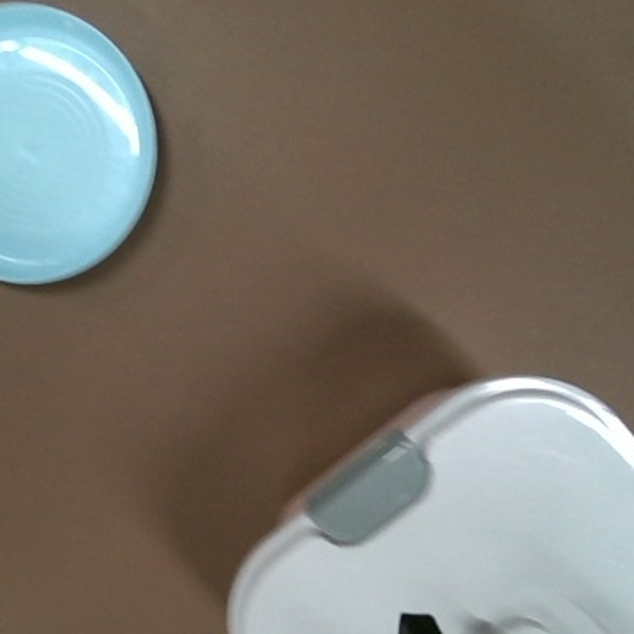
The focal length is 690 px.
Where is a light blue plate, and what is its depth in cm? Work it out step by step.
Pixel: (23, 120)
Edge pixels: (24, 4), (24, 283)
Apparent size = 283 - 4 = 279 px
Real size ≈ 18.6 cm
Distance from the camera = focal length × real size / apparent size = 690 × 18.6 / 279 = 46.0 cm
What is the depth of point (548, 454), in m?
0.340
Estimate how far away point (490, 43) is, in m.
0.457
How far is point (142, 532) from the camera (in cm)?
52.6
